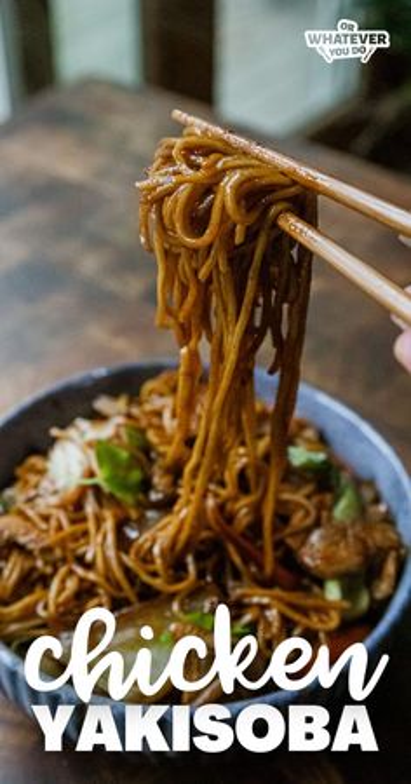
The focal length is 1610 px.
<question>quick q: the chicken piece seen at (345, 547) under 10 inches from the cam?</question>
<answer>no</answer>
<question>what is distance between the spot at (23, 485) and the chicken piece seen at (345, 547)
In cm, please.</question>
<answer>approx 13.2 centimeters</answer>
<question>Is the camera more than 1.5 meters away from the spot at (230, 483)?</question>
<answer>no</answer>
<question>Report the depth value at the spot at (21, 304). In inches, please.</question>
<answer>Close to 30.7 inches.</answer>
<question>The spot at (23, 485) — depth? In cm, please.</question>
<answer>The depth is 63.6 centimeters.</answer>
